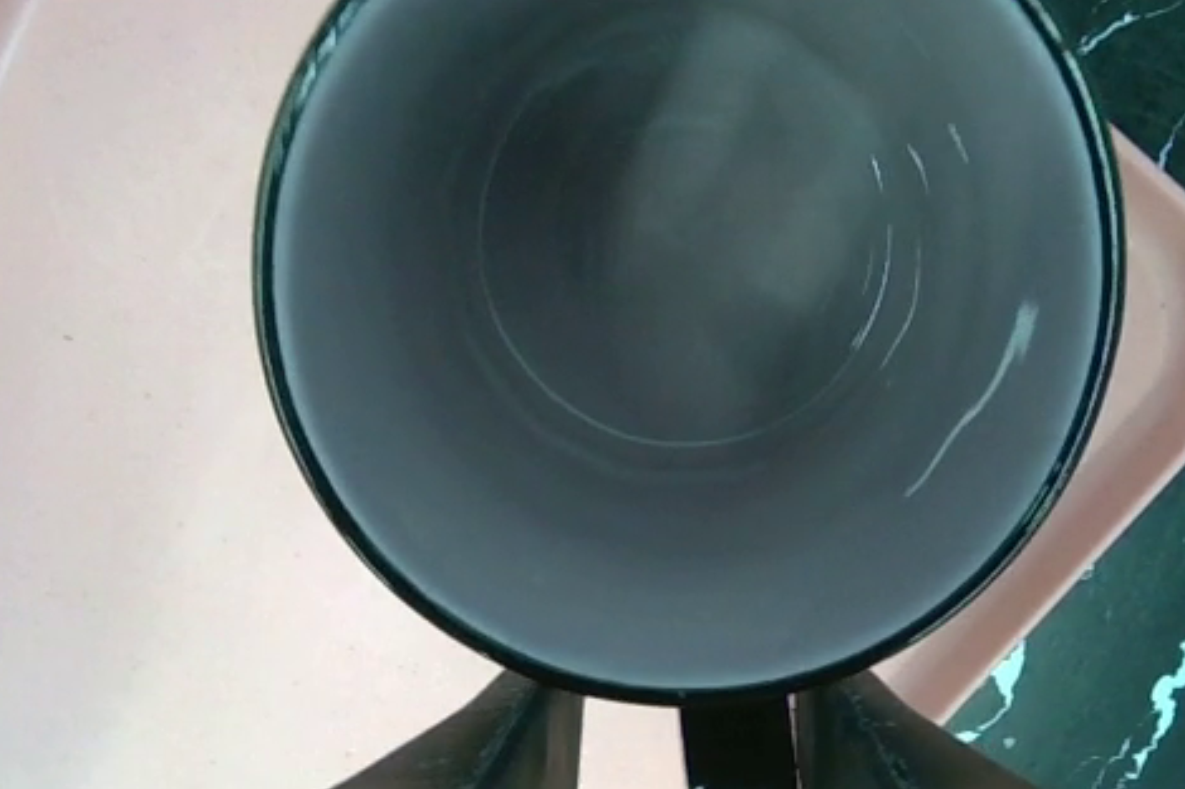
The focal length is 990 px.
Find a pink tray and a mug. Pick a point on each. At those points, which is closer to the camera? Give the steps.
Pink tray: pixel (129, 618), depth ≈ 20.3 cm
Mug: pixel (692, 240), depth ≈ 15.7 cm
Depths: 15.7 < 20.3
Closer to the camera: mug
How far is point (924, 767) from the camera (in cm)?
9.1
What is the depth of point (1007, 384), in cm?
10.2
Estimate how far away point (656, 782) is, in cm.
22.1
